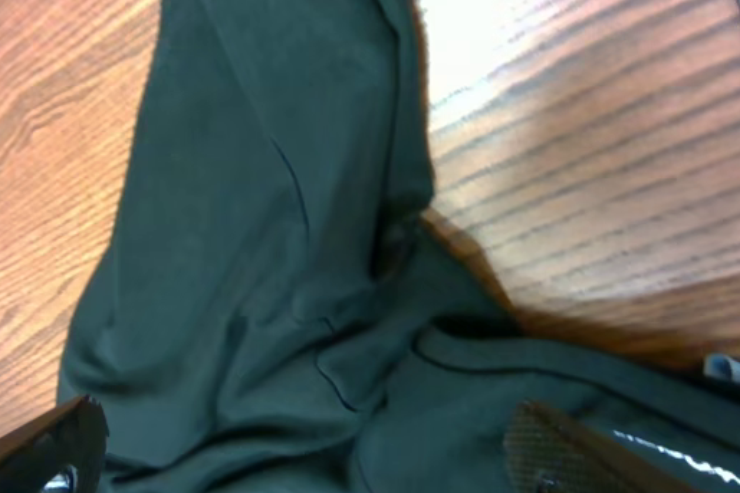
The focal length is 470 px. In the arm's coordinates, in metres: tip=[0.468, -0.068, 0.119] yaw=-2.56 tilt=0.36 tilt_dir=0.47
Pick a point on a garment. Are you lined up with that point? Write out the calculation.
Garment: at (306, 367)
Where the gripper would land: (405, 231)
Gap right in the image ~ -0.043 m
Gap up in the image ~ -0.076 m
Image right, in the arm's axes = (cos(yaw), sin(yaw)) = (cos(-2.56), sin(-2.56)) = (-0.836, -0.549)
Image up, in the arm's axes = (-sin(yaw), cos(yaw)) = (0.549, -0.836)
Move = gap right * image right + gap up * image up = -0.043 * (-0.836, -0.549) + (-0.076) * (0.549, -0.836) = (-0.006, 0.087) m
Goal = tip + move = (0.468, -0.068) + (-0.006, 0.087) = (0.462, 0.019) m
Length of the move = sqrt((-0.006)**2 + 0.087**2) = 0.087 m
Lined up (within 0.02 m)? 0.087 >= 0.02, so no
